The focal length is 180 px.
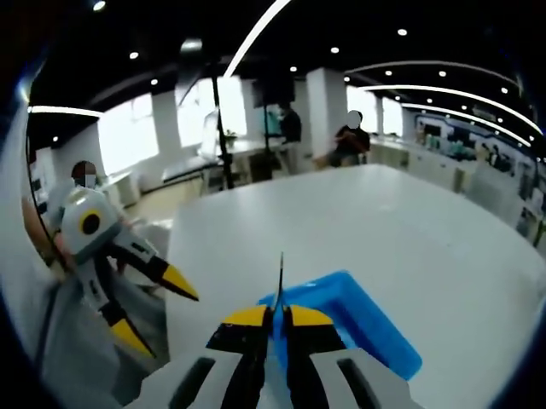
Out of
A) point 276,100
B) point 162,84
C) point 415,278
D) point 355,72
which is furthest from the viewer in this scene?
point 355,72

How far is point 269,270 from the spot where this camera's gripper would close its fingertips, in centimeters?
19.2

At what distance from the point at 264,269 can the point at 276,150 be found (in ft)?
6.903

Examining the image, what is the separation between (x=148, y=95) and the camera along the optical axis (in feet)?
8.347

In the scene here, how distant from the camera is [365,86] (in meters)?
3.688

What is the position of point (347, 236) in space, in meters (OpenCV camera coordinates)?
(0.162, 0.042, 0.383)

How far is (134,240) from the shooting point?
16.5 centimetres

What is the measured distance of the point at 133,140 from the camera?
2.842 meters

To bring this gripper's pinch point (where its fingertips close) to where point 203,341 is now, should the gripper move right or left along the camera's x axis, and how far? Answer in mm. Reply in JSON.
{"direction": "left", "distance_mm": 103}

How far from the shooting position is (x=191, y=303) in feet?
0.820

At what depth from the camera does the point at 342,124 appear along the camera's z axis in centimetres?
358.3

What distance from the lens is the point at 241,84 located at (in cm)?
327.5

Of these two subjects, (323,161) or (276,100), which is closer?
(276,100)

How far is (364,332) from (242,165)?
9.346 ft

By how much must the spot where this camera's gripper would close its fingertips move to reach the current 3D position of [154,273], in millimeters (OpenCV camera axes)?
(-135, -2, 33)

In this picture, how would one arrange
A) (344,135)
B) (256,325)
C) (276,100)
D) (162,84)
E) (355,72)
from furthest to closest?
(355,72), (162,84), (344,135), (276,100), (256,325)

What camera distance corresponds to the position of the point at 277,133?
175.4 centimetres

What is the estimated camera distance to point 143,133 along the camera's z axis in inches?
114.08

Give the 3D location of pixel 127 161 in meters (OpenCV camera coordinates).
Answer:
(-3.406, -1.302, 2.966)

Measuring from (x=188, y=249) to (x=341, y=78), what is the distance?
457.3cm

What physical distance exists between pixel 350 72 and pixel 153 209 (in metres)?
5.186

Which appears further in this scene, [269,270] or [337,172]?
[337,172]

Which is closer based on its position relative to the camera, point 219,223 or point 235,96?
point 219,223

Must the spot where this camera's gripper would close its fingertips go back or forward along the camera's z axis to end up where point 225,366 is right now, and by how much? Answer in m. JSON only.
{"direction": "back", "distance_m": 0.081}

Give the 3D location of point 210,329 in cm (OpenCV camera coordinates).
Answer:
(-9.3, 15.9, 20.9)

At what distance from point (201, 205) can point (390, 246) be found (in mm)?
589

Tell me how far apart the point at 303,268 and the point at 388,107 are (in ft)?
20.969
